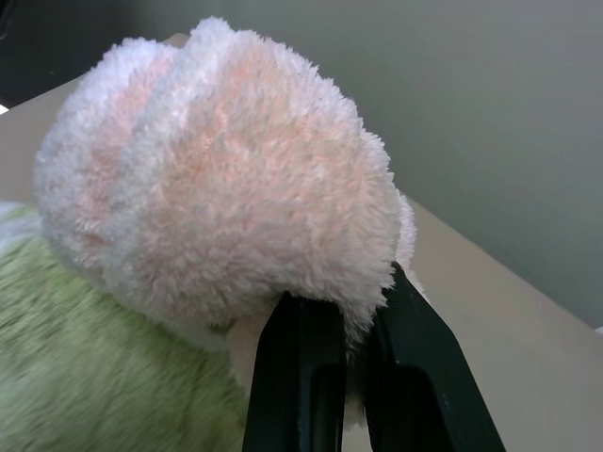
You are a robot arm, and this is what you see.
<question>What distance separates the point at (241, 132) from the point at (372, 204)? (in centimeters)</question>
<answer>2.8 cm</answer>
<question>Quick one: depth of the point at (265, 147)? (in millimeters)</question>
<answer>69 mm</answer>
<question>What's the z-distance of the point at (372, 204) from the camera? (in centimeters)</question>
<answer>7.0 cm</answer>
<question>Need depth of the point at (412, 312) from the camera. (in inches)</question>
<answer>2.7 in</answer>
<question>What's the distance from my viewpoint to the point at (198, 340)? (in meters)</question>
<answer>0.091 m</answer>
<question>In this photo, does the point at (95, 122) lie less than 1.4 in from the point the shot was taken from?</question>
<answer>Nope</answer>
